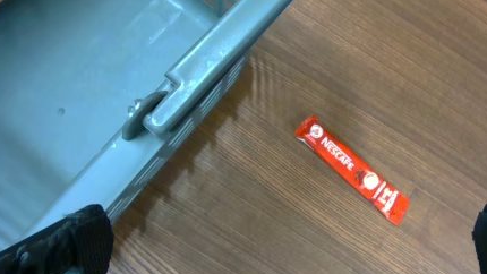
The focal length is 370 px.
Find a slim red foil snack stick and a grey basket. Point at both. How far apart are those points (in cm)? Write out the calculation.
Slim red foil snack stick: at (391, 202), depth ≈ 42.0 cm
Grey basket: at (84, 25), depth ≈ 40.3 cm
Gap in the image plane ≈ 39.6 cm
Depth gap = 42.0 − 40.3 = 1.7 cm
Distance = √(gap in the image plane² + depth gap²) = √(39.6² + 1.7²) = 39.6 cm
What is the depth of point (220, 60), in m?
0.135
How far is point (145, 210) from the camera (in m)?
0.386
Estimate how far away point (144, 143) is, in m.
0.134
